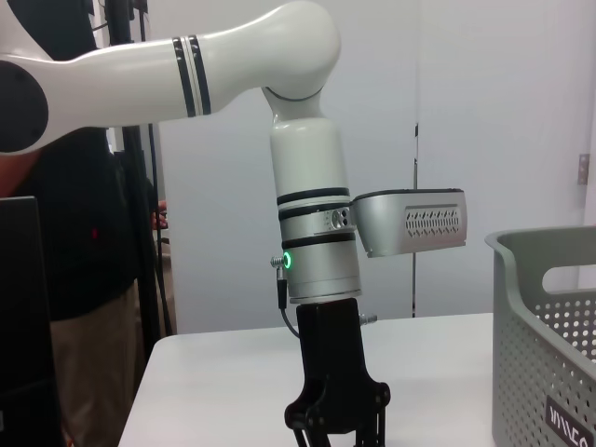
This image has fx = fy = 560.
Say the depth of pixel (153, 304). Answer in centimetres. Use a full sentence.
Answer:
The depth of pixel (153, 304) is 114.6 cm.
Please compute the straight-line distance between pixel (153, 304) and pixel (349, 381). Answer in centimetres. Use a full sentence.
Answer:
As the crow flies, pixel (153, 304) to pixel (349, 381) is 80.0 cm.
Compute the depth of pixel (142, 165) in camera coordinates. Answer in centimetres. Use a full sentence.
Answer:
In camera coordinates, pixel (142, 165) has a depth of 109.1 cm.
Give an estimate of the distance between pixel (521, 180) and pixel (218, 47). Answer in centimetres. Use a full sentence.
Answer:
A string stretched from pixel (521, 180) to pixel (218, 47) would measure 58.7 cm.
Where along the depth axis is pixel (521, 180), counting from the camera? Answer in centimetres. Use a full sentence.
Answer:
Pixel (521, 180) lies at roughly 85.0 cm from the camera.
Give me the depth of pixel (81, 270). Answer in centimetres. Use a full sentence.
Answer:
The camera is separated from pixel (81, 270) by 98.6 cm.
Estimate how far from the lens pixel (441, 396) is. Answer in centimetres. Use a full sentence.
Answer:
Pixel (441, 396) has a depth from the camera of 61.4 cm.
